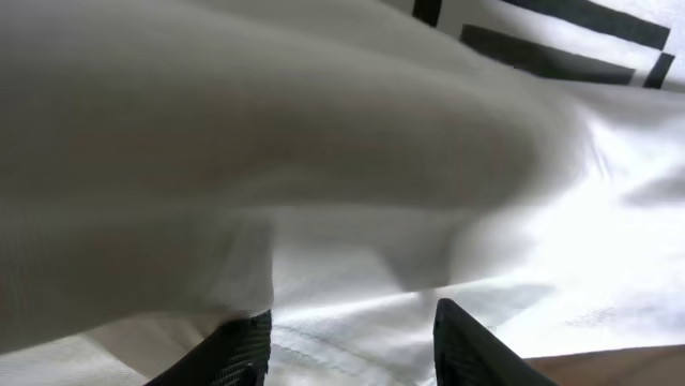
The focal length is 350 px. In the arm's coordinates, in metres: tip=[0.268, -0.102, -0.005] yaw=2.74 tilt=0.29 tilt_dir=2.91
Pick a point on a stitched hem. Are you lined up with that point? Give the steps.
Stitched hem: pixel (343, 349)
Spot straight below the gripper: (334, 294)
Gap right in the picture ≈ 0.003 m
Gap up in the picture ≈ -0.022 m
Picture right, in the arm's axes = (cos(yaw), sin(yaw)) = (cos(2.74), sin(2.74)) = (-0.920, 0.391)
Picture up, in the arm's axes = (-sin(yaw), cos(yaw)) = (-0.391, -0.920)
Move = gap right · picture right + gap up · picture up = 0.003 · (-0.920, 0.391) + (-0.022) · (-0.391, -0.920) = (0.006, 0.021) m
New position = tip + move = (0.268, -0.102) + (0.006, 0.021) = (0.274, -0.081) m
Distance to move = √(0.006² + 0.021²) = 0.022 m
Lined up (within 0.02 m)? 0.022 ≥ 0.02, so no
